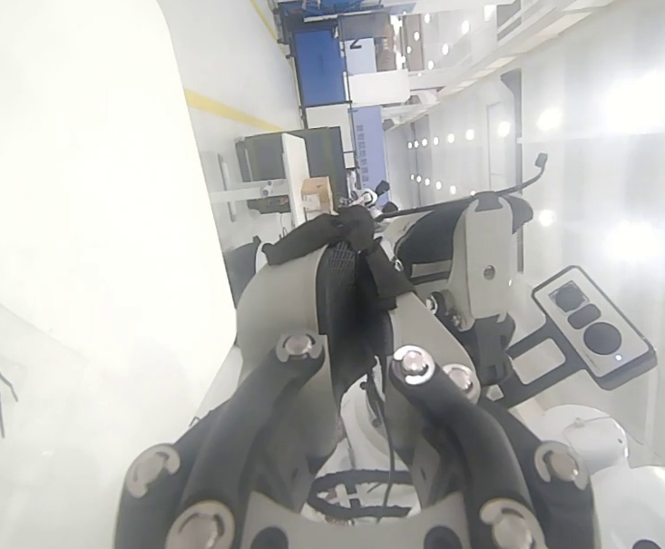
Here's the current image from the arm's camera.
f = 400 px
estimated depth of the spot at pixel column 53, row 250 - 381mm
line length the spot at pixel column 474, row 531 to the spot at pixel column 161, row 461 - 58mm
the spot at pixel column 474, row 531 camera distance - 62mm
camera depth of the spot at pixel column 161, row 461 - 82mm
